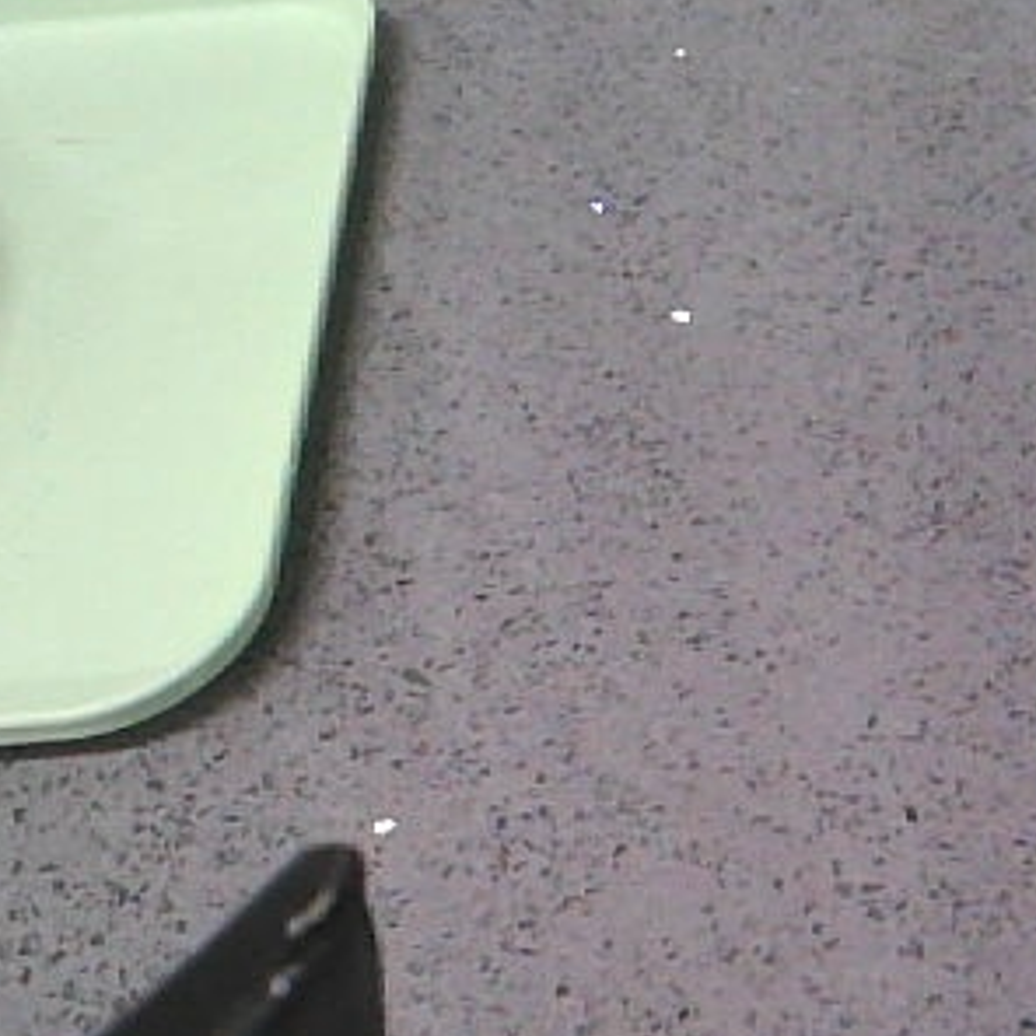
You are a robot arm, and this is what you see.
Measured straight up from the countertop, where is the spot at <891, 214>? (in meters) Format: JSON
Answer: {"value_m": 0.000}
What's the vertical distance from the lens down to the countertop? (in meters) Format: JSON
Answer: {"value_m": 0.261}
